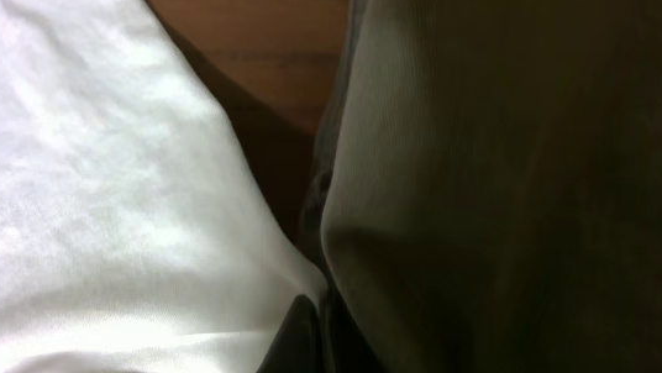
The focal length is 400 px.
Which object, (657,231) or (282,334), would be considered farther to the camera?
(657,231)

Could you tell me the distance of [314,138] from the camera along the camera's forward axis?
0.14 meters

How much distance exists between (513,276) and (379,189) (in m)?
0.05

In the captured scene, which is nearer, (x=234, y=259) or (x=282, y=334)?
(x=282, y=334)

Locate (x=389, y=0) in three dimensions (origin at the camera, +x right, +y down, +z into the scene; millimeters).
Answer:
(20, -62, 134)

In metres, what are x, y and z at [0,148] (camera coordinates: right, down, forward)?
(-0.124, -0.014, 0.144)

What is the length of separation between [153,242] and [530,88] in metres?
0.14

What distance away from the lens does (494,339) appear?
0.423ft

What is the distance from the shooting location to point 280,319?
126mm

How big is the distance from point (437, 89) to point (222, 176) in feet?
0.26

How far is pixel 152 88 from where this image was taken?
0.463 feet

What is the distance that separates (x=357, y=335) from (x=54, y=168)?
0.427ft

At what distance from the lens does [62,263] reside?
135 millimetres

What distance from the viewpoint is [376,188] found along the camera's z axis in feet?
0.43

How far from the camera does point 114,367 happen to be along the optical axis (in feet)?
0.42

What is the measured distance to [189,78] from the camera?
140 millimetres

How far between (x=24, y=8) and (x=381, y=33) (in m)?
0.14

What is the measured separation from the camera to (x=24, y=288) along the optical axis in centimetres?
13.4

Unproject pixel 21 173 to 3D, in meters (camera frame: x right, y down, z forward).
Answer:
(-0.114, -0.005, 0.142)

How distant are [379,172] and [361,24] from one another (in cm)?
5.1

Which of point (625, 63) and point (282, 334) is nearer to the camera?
point (282, 334)
